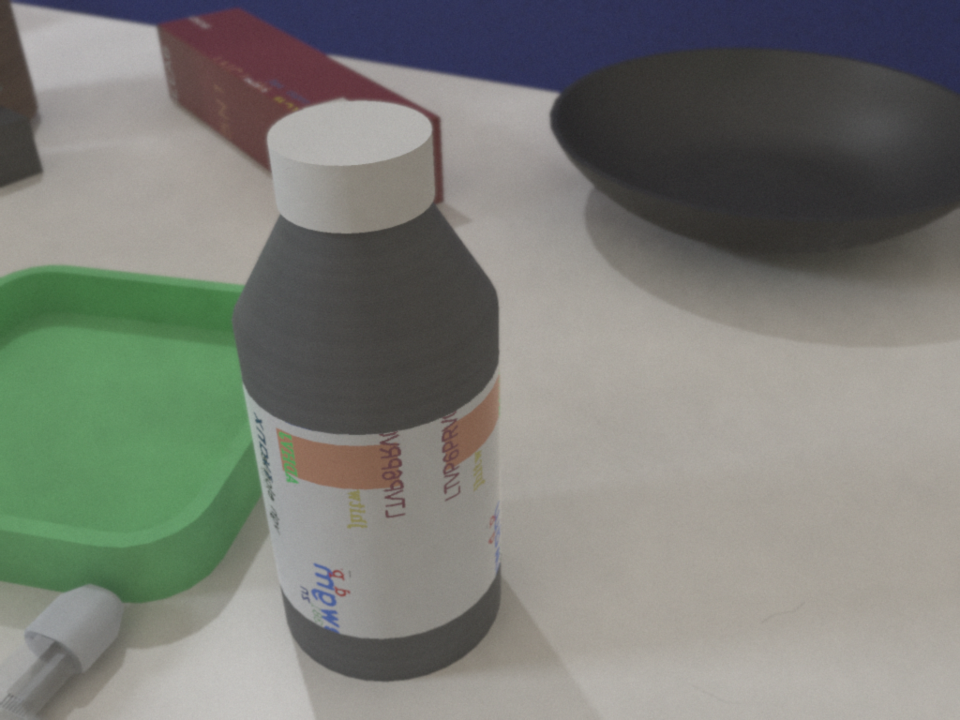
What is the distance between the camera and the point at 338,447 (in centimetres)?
19.8

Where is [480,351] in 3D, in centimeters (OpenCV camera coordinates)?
(0.0, -0.2, 20.1)

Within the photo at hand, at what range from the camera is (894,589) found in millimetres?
258

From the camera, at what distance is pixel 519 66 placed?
2.526 ft

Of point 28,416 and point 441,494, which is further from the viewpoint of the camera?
point 28,416

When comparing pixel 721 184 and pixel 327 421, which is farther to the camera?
pixel 721 184

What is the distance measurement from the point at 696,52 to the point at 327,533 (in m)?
0.347

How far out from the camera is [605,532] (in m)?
0.276

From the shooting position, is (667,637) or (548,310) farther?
(548,310)

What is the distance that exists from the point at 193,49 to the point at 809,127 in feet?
0.942

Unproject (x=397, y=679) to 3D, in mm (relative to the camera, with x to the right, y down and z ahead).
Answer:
(-19, 73, 238)

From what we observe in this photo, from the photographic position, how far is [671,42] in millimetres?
707

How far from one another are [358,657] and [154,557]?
0.058 meters

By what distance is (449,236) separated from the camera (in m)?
0.200

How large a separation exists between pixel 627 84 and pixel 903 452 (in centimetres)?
23.3

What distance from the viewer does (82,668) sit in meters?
0.237

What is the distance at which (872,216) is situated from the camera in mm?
343
